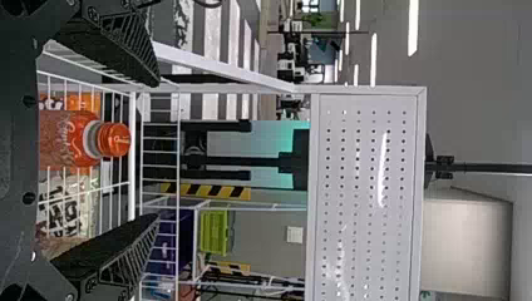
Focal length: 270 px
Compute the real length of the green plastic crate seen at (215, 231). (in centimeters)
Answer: Around 29.9 centimeters.
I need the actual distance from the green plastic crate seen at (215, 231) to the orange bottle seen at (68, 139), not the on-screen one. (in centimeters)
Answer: Around 174.1 centimeters.
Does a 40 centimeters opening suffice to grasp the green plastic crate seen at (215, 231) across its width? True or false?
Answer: True.
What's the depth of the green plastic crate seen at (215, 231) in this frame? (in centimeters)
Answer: Around 191.1 centimeters.
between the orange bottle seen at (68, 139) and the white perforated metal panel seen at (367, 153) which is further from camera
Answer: The white perforated metal panel.
